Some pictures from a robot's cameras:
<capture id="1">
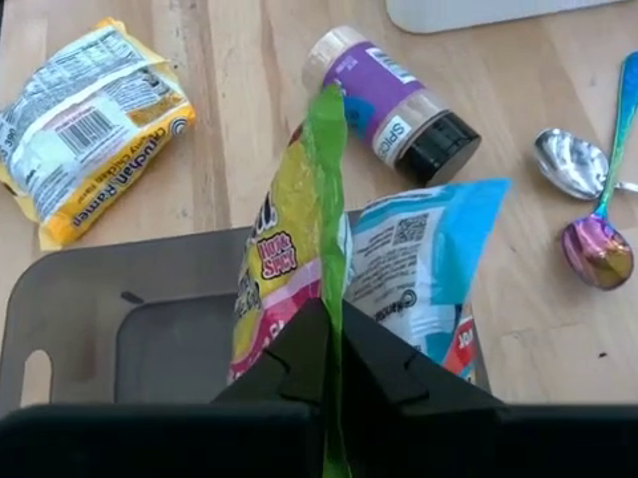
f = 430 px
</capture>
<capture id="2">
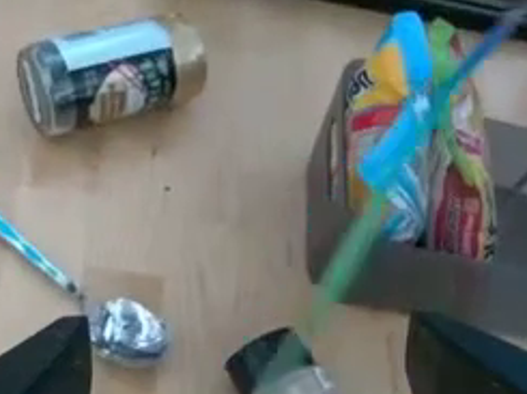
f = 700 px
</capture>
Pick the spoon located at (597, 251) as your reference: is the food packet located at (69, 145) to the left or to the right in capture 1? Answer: left
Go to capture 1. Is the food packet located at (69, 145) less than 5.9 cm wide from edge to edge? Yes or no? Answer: no
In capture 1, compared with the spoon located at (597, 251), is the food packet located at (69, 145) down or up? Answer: up
